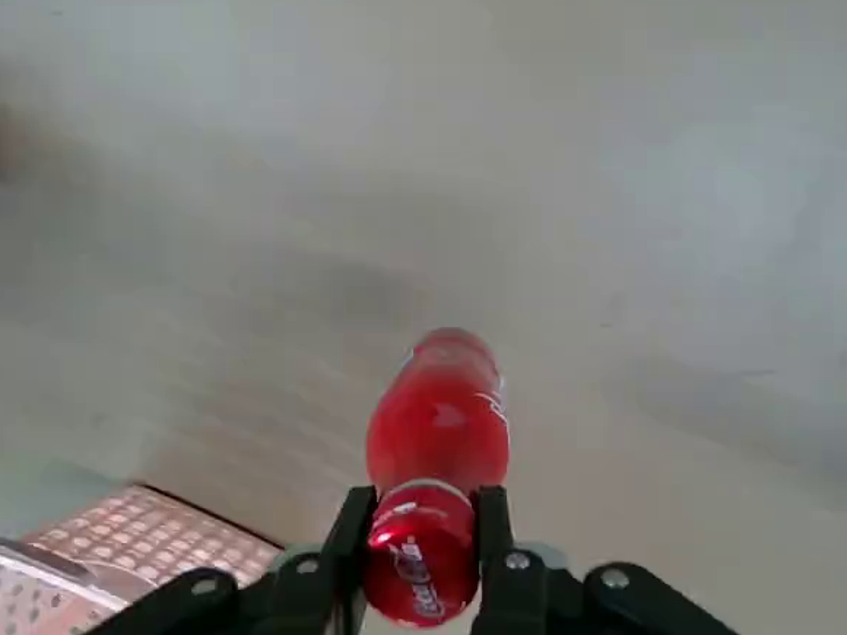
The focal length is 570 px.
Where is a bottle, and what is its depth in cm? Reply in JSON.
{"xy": [438, 426], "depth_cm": 17.0}
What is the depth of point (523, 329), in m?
0.505
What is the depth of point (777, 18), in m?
0.424
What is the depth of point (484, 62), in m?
0.465
